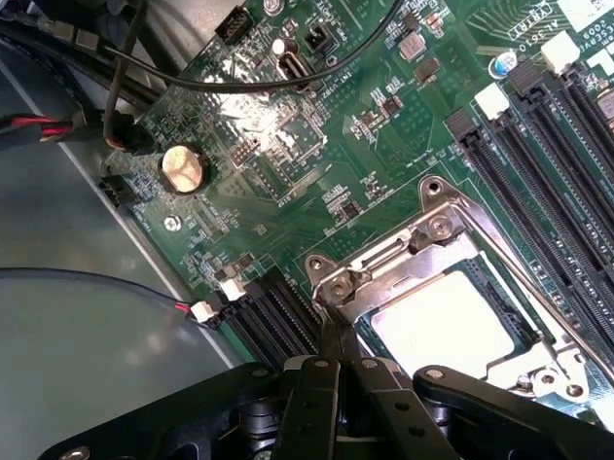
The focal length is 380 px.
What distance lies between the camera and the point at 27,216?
0.477 feet

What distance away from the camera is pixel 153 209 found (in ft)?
0.597

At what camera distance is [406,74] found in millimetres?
134

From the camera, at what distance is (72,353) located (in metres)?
0.131

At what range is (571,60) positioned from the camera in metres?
0.106

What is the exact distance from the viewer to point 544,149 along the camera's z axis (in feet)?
0.412

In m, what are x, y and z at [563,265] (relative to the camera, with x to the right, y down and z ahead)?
(0.090, 0.013, 0.132)

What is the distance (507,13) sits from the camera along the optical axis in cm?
12.0

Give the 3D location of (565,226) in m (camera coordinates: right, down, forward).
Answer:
(0.088, -0.001, 0.129)

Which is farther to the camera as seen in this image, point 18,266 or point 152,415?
point 18,266

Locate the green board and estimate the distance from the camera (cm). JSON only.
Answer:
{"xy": [289, 144], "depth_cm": 15.3}

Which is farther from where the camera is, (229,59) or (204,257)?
(204,257)

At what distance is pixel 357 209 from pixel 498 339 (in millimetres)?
72

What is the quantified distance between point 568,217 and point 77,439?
15.2 centimetres

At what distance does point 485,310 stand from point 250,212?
0.101 meters

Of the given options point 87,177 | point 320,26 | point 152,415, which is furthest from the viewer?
point 87,177

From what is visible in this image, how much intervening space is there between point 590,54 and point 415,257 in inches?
3.28

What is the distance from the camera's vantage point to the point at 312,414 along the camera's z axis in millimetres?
83
